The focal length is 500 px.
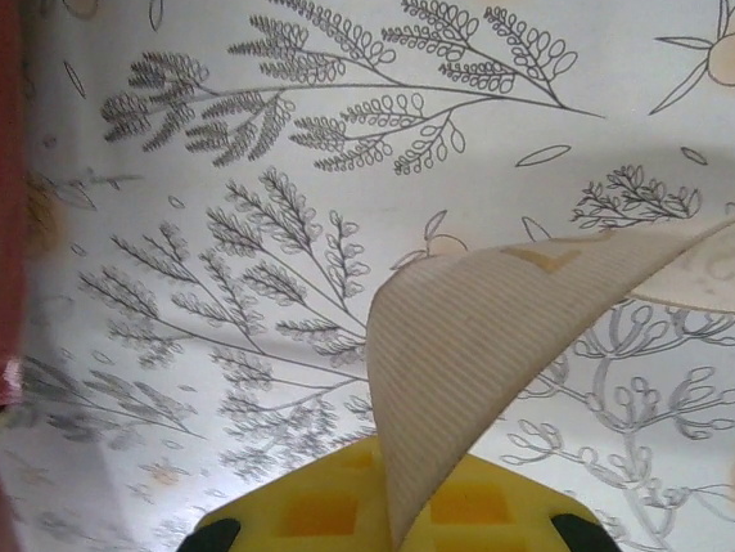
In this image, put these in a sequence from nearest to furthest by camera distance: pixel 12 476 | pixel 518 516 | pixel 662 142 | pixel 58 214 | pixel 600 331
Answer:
pixel 518 516, pixel 662 142, pixel 600 331, pixel 58 214, pixel 12 476

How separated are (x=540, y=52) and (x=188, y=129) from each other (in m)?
0.079

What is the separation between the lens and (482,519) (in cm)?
7.2

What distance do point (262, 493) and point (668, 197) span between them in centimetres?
9.3

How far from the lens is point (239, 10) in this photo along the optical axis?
0.104m

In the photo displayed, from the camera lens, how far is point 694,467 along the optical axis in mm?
124

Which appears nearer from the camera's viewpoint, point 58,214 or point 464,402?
point 464,402

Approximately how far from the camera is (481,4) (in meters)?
0.092

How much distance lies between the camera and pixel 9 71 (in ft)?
0.372

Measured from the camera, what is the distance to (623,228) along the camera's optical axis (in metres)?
0.101

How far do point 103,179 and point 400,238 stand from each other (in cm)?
7.8

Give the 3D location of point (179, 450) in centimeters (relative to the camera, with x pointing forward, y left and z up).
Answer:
(17.1, 6.3, -5.9)

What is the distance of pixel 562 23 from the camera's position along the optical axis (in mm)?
90

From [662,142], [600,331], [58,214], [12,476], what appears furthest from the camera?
[12,476]

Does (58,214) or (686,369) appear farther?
(58,214)

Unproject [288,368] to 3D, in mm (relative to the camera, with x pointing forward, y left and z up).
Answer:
(143, 22, -26)

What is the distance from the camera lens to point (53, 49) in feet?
0.388

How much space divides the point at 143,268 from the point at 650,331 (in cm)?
13.0

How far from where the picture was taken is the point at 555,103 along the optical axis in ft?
0.315

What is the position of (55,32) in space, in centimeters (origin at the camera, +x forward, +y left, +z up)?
(11.6, 7.2, 5.6)

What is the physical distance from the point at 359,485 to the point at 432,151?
6.8 centimetres

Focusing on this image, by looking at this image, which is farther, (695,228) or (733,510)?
(733,510)

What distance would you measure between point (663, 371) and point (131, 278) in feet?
0.460
